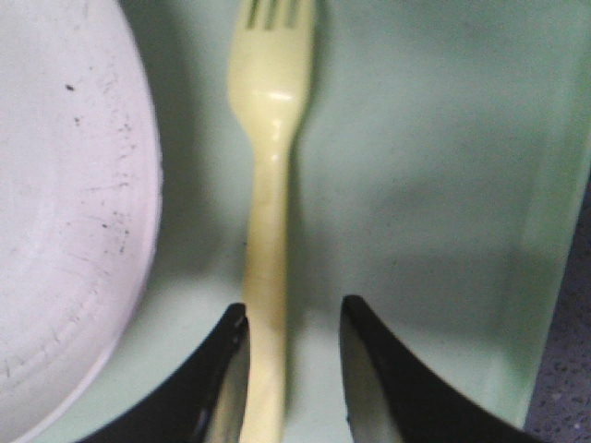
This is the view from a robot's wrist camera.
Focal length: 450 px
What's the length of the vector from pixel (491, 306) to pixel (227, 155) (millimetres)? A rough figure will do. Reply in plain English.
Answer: That's roughly 101 mm.
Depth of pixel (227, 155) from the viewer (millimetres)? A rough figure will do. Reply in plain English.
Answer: It's roughly 147 mm from the lens.
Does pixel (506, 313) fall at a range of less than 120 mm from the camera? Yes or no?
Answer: No.
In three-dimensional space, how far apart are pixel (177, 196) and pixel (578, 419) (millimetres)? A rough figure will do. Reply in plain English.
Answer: Around 159 mm.
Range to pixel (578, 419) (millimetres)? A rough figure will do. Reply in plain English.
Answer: Estimated at 161 mm.
